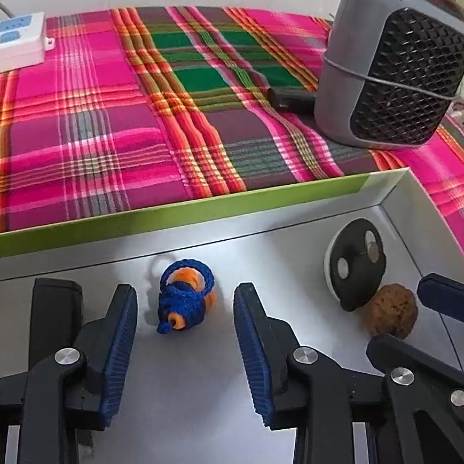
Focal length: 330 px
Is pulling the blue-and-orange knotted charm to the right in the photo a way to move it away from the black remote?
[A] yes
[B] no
B
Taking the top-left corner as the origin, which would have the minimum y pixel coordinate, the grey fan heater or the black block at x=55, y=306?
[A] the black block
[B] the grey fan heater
B
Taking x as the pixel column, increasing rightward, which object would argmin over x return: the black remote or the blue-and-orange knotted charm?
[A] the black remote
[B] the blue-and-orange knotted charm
B
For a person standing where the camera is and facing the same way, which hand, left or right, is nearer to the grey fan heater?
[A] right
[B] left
A
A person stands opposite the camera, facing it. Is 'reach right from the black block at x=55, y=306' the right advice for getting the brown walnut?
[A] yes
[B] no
B
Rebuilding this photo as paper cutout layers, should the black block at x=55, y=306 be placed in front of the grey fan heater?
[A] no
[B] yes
B
